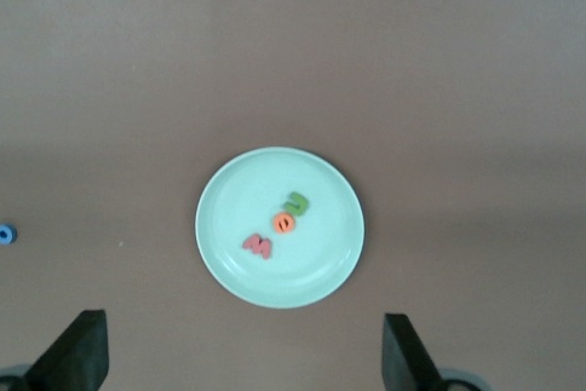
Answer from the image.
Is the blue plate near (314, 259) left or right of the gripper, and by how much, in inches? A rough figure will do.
2 inches to the right to line up with the blue plate near (314, 259).
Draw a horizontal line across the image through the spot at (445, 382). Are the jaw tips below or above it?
In the image, the jaw tips are above the spot at (445, 382).
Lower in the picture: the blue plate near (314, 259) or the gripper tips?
The gripper tips are lower in the picture.
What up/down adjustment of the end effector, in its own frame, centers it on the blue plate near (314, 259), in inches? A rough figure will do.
The gripper's vertical error to the blue plate near (314, 259), expressed in its own frame, is 5 inches down.
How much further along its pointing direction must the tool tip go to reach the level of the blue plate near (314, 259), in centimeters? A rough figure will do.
Approx. 40 centimeters.
